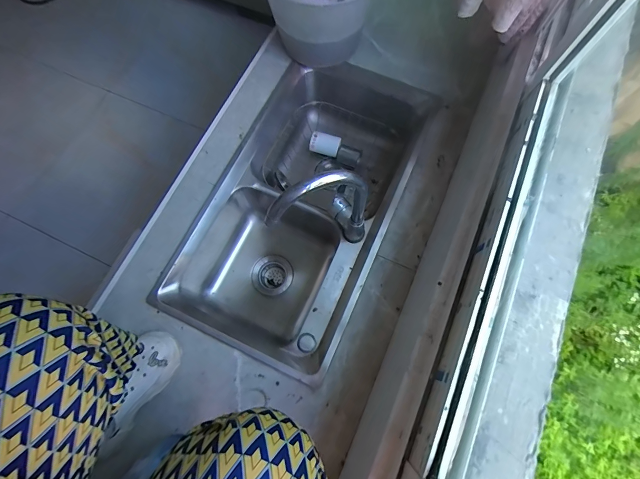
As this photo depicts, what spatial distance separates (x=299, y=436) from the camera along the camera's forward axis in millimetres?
300

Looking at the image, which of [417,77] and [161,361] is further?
[417,77]

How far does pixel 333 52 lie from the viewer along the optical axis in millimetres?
876

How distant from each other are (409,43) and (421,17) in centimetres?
11.8

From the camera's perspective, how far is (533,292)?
0.481m

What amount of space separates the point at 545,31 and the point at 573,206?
0.338 metres

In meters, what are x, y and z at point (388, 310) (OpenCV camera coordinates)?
(0.141, 0.149, 0.684)

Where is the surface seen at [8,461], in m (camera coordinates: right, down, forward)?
(-0.210, 0.150, 0.220)

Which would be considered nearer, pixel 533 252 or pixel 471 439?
pixel 471 439

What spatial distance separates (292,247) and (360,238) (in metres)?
0.289

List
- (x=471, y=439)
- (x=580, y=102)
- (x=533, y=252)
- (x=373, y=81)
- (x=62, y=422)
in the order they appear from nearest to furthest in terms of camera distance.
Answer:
(x=62, y=422) → (x=471, y=439) → (x=533, y=252) → (x=580, y=102) → (x=373, y=81)

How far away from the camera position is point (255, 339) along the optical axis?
0.846 meters

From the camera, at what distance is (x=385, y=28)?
0.926 metres

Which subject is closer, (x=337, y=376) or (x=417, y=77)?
(x=337, y=376)

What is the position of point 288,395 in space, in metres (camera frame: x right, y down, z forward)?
(-0.063, 0.306, 0.643)

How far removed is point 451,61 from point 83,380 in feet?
3.307

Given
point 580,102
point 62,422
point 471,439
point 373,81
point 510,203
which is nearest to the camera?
point 62,422

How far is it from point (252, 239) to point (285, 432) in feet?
2.149

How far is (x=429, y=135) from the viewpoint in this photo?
81.4 cm

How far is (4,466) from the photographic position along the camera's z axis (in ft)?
0.720

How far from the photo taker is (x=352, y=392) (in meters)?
0.638

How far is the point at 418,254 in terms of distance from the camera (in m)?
0.717

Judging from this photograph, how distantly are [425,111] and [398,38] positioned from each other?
253 millimetres
